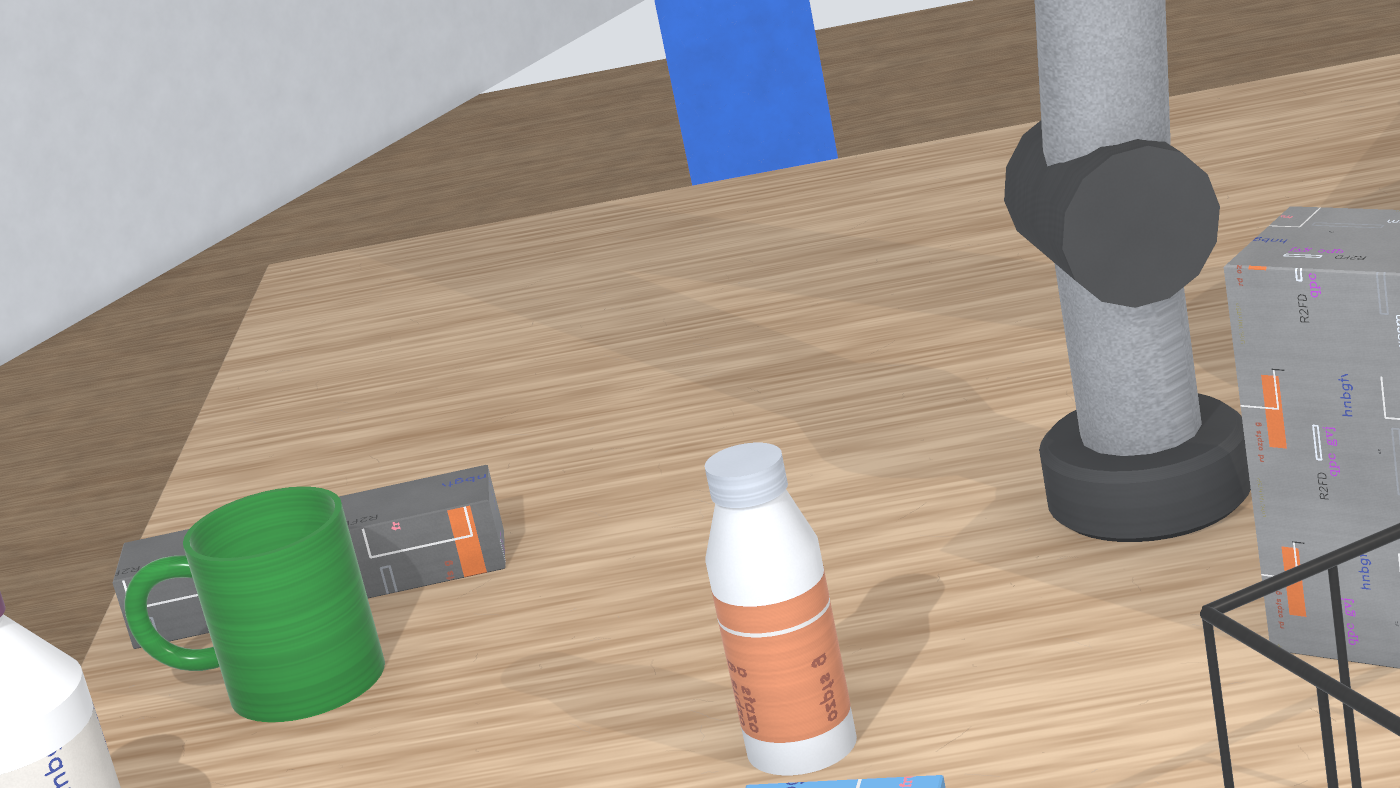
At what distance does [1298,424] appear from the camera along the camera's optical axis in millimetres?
960

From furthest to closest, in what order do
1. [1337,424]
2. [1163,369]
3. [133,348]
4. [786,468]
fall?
[133,348] → [786,468] → [1163,369] → [1337,424]

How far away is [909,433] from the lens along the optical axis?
127.4 centimetres

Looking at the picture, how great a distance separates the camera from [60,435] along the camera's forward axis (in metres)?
4.012

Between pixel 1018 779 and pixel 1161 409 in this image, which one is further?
pixel 1161 409

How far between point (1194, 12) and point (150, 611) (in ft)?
13.278

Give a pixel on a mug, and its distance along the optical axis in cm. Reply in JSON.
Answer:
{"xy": [272, 605], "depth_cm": 109.7}

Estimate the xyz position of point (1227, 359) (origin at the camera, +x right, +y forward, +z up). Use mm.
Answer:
(267, 1282, 17)

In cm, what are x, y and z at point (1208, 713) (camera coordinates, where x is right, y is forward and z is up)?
(19.6, 97.8, -12.3)

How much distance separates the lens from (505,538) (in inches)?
49.31

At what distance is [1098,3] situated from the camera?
3.423 feet

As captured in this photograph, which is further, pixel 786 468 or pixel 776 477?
pixel 786 468

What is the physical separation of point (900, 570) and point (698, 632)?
0.096m

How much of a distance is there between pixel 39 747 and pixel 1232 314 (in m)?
0.472

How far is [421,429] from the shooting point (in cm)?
140.7

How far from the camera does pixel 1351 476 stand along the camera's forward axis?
956mm

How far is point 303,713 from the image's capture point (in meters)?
1.118

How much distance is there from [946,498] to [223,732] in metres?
0.351
